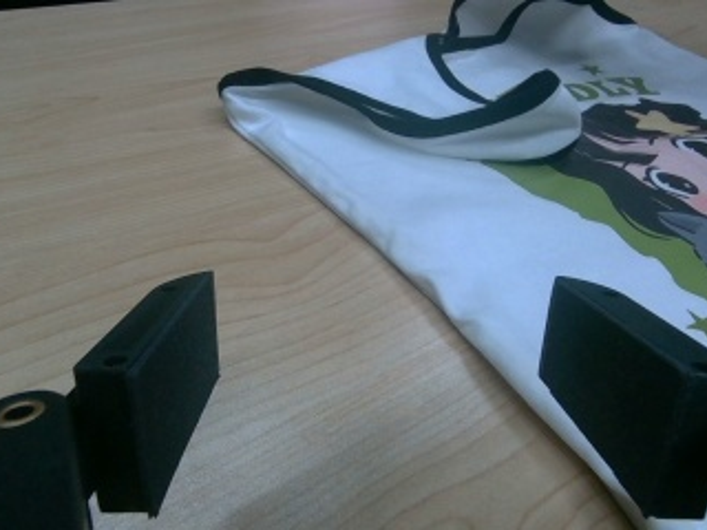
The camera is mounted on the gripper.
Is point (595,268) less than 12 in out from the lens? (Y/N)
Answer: Y
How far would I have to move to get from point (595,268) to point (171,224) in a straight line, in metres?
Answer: 0.164 m
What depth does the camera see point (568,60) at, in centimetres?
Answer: 35.0 cm
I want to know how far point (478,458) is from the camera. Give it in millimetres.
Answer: 128 mm
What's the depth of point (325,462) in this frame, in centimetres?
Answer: 12.4 cm
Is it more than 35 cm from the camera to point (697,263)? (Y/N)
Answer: N
